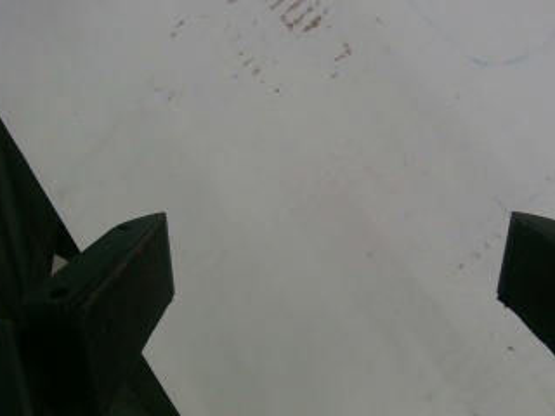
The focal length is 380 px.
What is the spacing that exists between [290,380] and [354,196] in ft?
0.416

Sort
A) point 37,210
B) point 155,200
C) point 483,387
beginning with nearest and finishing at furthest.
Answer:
point 483,387, point 155,200, point 37,210

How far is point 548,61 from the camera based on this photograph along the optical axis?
0.773 feet

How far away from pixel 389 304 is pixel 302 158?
112 mm

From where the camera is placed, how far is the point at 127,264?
7.6 centimetres

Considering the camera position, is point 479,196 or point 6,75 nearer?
point 479,196

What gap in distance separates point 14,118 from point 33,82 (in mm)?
33

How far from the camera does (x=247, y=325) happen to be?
25.3cm

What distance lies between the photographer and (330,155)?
25.7 cm

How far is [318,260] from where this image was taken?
24.9 centimetres

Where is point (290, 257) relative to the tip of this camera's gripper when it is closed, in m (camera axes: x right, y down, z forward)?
(-0.006, 0.027, 0.142)

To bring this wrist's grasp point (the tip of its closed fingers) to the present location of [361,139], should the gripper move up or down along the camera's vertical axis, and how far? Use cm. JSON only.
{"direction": "up", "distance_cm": 5.3}

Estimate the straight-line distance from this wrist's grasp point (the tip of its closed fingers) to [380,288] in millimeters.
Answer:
144

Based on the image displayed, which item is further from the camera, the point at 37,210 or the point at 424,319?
the point at 37,210

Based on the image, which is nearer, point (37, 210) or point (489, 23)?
point (489, 23)

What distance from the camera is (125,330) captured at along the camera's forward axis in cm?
7.6

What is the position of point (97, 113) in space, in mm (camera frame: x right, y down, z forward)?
(-139, -74, 301)

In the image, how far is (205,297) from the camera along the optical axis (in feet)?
0.859

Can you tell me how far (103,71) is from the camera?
305 mm

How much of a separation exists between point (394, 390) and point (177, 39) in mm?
294

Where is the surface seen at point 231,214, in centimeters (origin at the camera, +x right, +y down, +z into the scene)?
(-3.2, 0.4, 26.6)

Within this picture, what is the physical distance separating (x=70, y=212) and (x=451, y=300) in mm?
278

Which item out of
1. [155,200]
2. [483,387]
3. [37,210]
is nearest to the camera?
[483,387]

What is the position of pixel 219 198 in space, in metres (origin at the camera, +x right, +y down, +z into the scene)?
(-0.040, -0.007, 0.270)

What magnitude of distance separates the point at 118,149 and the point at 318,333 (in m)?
0.199

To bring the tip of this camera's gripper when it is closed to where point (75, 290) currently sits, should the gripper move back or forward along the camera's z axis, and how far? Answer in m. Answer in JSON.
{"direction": "back", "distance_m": 0.048}

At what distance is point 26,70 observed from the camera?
1.053ft
